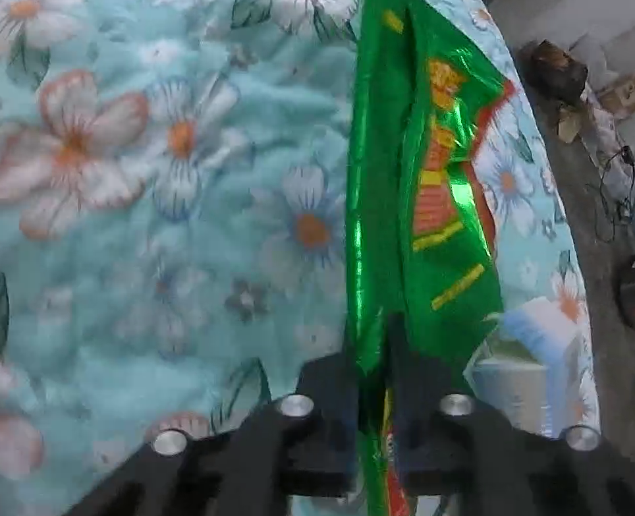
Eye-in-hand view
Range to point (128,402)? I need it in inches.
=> 5.5 in
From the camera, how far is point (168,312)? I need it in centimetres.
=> 15.6 cm
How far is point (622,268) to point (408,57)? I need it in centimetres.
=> 150.1 cm
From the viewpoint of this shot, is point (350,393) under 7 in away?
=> yes
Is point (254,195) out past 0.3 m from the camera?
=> no
